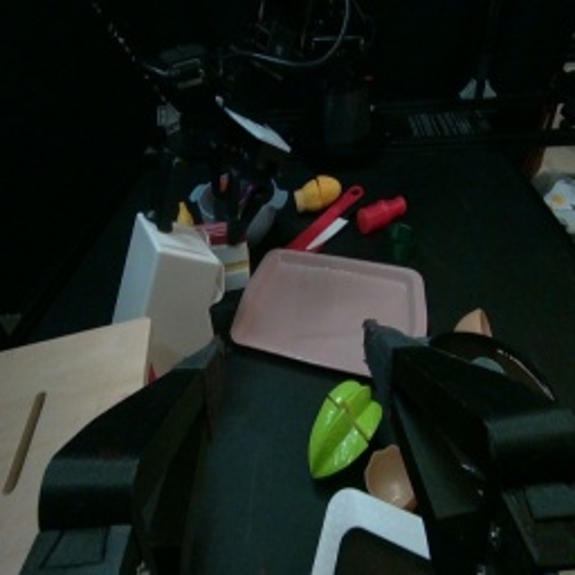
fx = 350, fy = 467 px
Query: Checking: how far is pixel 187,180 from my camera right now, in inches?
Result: Depth: 27.1 in.
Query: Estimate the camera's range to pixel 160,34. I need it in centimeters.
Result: I'd estimate 77.7 cm.
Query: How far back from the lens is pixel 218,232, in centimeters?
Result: It's about 46.2 cm away.
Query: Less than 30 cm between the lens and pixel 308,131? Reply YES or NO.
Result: NO
